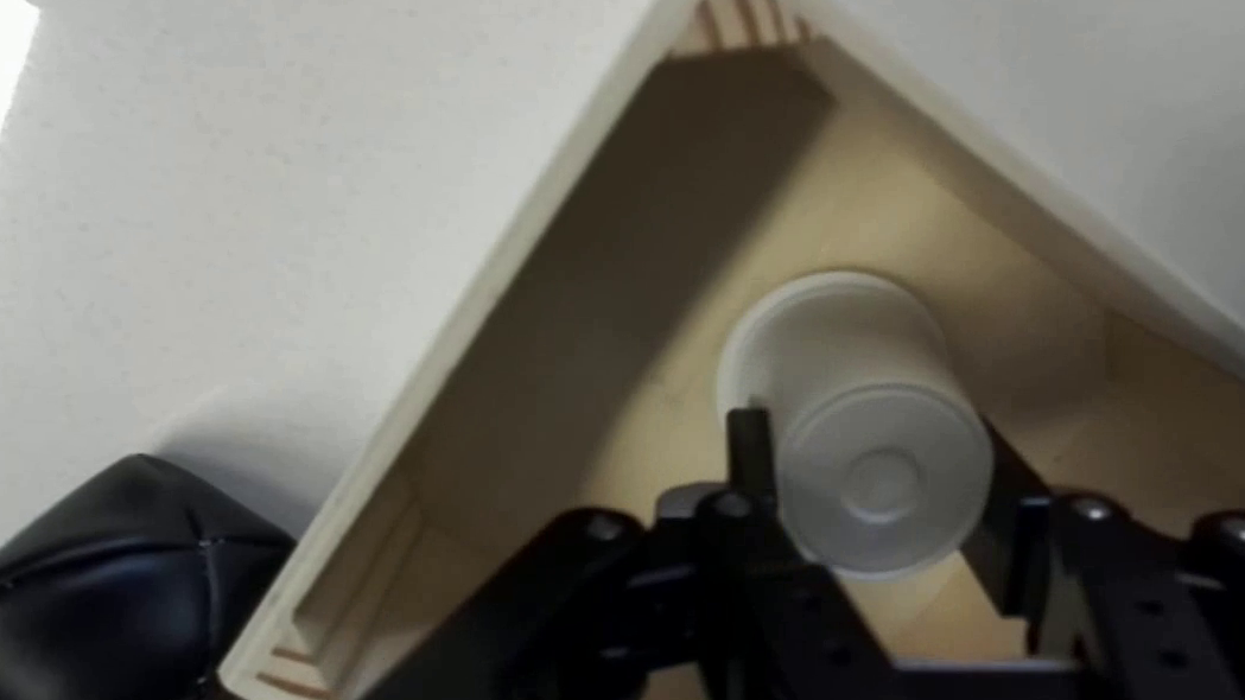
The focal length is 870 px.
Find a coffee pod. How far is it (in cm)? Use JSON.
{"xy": [838, 336], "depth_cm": 16.6}
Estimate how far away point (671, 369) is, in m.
0.188
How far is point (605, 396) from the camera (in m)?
0.189
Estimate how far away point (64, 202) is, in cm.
16.7
